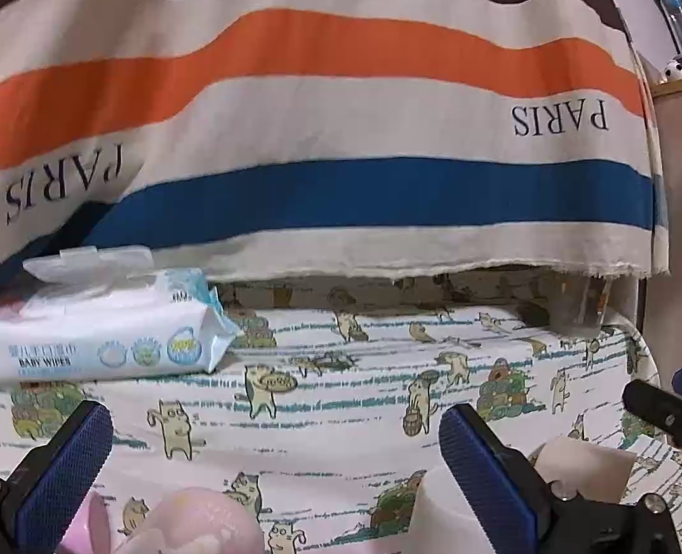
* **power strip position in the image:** Not in frame
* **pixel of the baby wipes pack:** column 91, row 338
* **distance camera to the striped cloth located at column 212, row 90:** 0.277m
